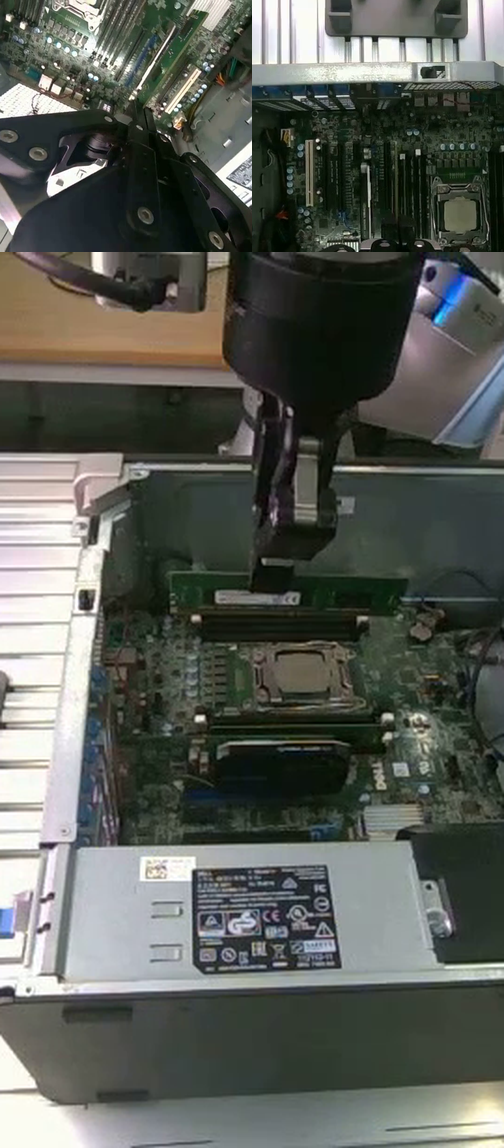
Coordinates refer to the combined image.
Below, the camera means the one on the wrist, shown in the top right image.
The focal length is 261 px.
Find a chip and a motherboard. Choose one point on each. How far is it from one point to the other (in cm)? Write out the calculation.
Chip: pixel (460, 215), depth ≈ 34.5 cm
Motherboard: pixel (336, 183), depth ≈ 34.8 cm
Difference in the image plane ≈ 17.1 cm
Depth difference = 34.8 - 34.5 = 0.3 cm
Total distance = √(difference in the image plane² + depth difference²) = √(17.1² + 0.3²) = 17.1 cm
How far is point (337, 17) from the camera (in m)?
0.339
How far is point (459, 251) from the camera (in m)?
0.108
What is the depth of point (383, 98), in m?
0.247
